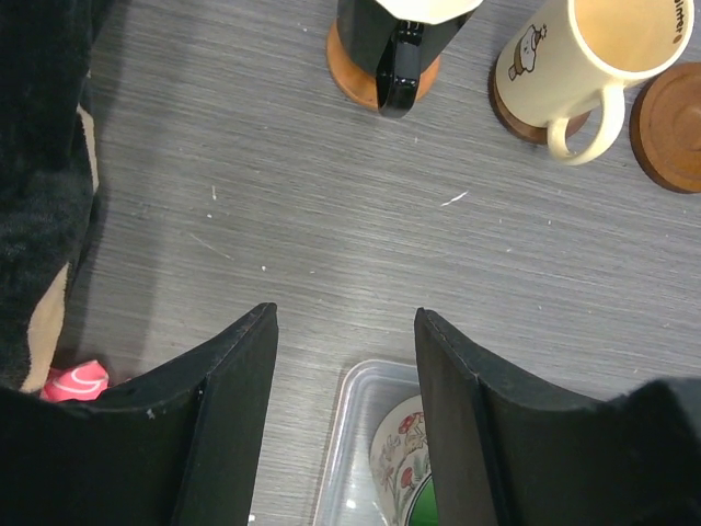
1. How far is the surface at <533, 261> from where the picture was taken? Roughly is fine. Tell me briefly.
Measured from the camera, the surface at <533, 261> is 35 cm away.
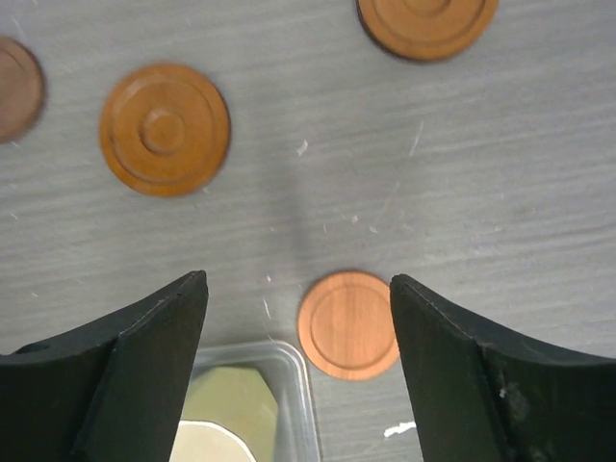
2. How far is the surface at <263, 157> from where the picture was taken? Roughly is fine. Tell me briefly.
Measured from the camera, the surface at <263, 157> is 31 cm away.
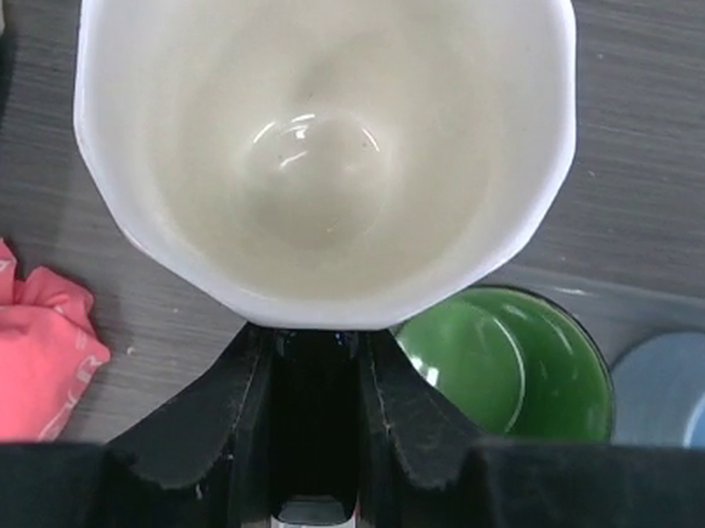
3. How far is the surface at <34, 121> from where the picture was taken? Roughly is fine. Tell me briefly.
Measured from the camera, the surface at <34, 121> is 39 cm away.
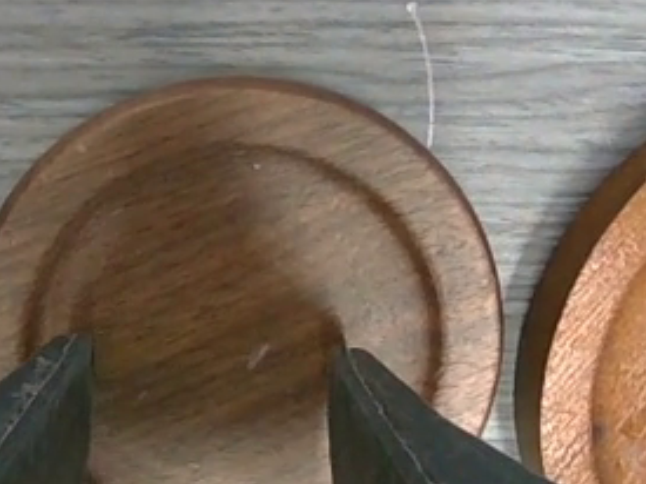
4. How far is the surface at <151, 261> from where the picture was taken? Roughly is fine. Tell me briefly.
Measured from the camera, the surface at <151, 261> is 15 cm away.
